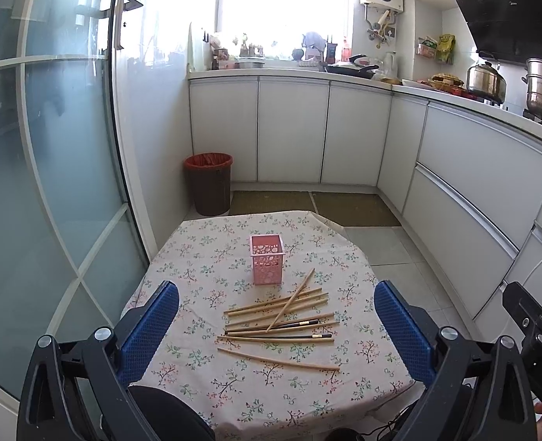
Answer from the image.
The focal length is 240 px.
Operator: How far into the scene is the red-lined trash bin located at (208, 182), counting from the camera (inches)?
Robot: 47.2
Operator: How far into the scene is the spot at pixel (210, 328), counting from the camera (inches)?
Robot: 18.3
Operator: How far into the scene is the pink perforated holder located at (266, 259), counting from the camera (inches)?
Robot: 21.0
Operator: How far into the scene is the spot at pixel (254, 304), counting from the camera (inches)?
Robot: 20.6
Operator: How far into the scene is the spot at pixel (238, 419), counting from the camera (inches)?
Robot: 11.9
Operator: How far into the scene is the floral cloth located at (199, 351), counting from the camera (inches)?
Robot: 16.3
